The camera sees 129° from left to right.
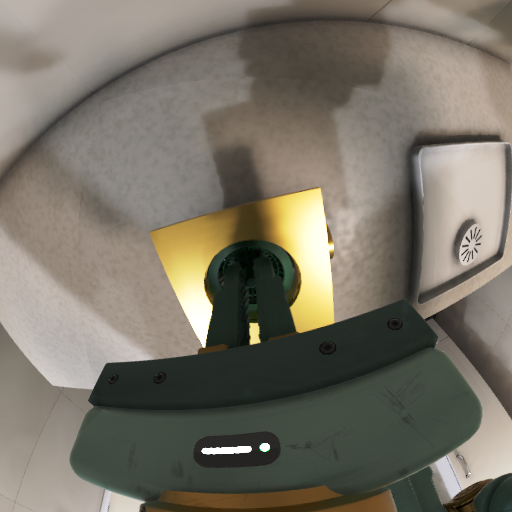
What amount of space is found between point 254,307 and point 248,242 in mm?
50

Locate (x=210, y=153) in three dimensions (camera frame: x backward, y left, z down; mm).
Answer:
(-171, 37, -84)

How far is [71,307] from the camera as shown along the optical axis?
0.228 m

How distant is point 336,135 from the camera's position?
0.550 feet

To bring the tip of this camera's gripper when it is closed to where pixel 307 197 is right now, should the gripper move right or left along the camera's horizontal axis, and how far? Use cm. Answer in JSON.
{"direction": "right", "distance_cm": 3.2}

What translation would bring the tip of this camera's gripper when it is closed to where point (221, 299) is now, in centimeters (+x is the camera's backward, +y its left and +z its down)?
(3.9, 1.4, 1.0)

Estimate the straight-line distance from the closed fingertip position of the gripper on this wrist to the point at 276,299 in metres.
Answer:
0.053

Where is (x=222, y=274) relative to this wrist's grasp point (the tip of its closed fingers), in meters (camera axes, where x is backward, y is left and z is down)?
(-0.001, 0.019, 0.001)

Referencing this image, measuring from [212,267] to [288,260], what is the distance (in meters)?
0.049

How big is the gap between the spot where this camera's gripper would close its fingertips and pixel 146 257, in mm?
117

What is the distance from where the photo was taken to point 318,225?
126mm

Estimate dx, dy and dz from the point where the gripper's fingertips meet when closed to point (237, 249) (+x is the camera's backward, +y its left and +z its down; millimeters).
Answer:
(8, 8, -16)

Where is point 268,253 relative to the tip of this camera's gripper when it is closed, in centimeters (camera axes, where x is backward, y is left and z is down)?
(0.2, -1.2, -1.3)

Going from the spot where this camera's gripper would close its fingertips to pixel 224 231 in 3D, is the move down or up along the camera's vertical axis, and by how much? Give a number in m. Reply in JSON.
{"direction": "up", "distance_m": 0.025}

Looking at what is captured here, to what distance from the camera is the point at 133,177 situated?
173mm

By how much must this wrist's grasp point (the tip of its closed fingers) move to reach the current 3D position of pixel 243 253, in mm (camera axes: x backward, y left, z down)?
(-2, 5, -13)

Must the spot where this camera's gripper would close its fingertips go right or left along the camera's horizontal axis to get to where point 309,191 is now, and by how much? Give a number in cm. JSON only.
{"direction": "right", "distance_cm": 3.3}

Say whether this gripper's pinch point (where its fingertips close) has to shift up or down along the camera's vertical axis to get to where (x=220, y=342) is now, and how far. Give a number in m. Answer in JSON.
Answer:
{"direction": "down", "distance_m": 0.023}

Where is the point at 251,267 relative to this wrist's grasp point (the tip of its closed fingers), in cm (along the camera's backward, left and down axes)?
(0.0, -0.1, -0.4)

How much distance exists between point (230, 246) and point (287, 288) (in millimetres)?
49
